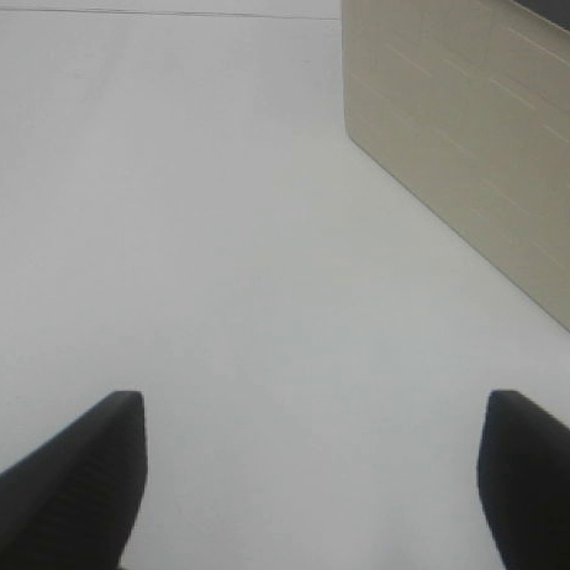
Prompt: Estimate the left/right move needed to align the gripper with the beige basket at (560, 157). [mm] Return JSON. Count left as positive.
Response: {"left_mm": -143}

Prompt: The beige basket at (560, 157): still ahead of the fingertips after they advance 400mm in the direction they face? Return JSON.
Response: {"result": false}

